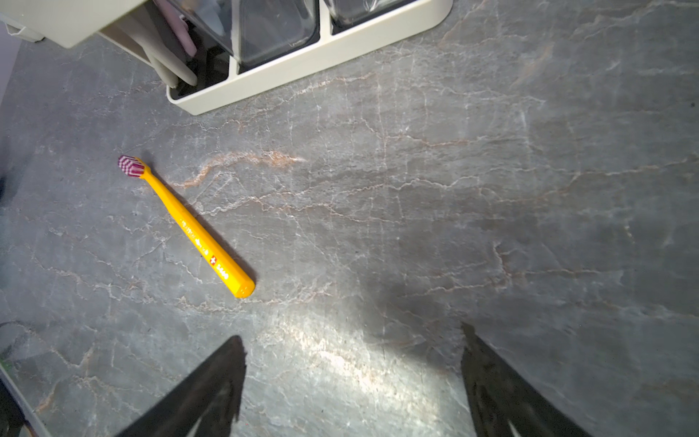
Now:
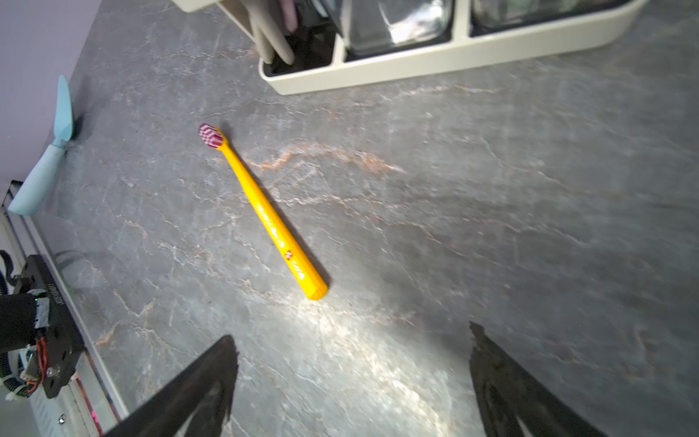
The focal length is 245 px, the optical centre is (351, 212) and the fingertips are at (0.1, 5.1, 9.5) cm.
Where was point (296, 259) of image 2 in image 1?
[220, 262]
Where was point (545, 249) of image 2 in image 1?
[421, 198]
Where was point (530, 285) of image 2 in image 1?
[414, 232]
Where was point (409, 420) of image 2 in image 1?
[338, 385]
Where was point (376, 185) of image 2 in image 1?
[285, 178]
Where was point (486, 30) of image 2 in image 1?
[344, 27]
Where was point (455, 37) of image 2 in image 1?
[321, 37]
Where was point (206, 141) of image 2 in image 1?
[126, 171]
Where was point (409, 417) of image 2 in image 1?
[337, 382]
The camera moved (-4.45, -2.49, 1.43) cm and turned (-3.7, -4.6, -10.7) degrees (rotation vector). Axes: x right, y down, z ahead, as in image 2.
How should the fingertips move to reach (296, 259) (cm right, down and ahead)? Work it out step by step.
Same point in image 1: (220, 262)
Lens distortion: small
Without the rotation = (220, 262) rotated by (3.7, 4.6, 10.7) degrees = (240, 222)
Parallax in x = 240 - 296 = -56 px
Pixels from centre = 240 - 351 = -111 px
Depth = (focal length · move right - pixels from centre · move ahead) / parallax = (245 · (-4.45) - (-111) · 1.43) / (-56) = (-1090.25 - (-158.73)) / (-56) = -931.52 / (-56) = 16.6 cm
Right of the camera ≈ -3.7 cm
Down from the camera ≈ 3.0 cm
From the fingertips = (right, down, depth) - fingertips = (-3.7, 3.0, 16.6) - (0.1, 5.1, 9.5) = (-3.8, -2.1, 7.1) cm
If I closed now, would that point be between the fingertips? no
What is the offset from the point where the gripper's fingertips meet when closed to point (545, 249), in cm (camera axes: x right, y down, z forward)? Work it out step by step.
Same point in image 1: (421, 198)
Lens distortion: small
Without the rotation = (421, 198) rotated by (3.7, 4.6, 10.7) degrees = (446, 197)
Parallax in x = 446 - 545 = -99 px
Pixels from centre = 446 - 351 = 95 px
Depth = (focal length · move right - pixels from centre · move ahead) / parallax = (245 · (-4.45) - 95 · 1.43) / (-99) = (-1090.25 - 135.85) / (-99) = -1226.1 / (-99) = 12.4 cm
Right of the camera ≈ 9.9 cm
Down from the camera ≈ 1.7 cm
From the fingertips = (right, down, depth) - fingertips = (9.9, 1.7, 12.4) - (0.1, 5.1, 9.5) = (9.8, -3.4, 2.9) cm
If I closed now, would that point be between the fingertips? no
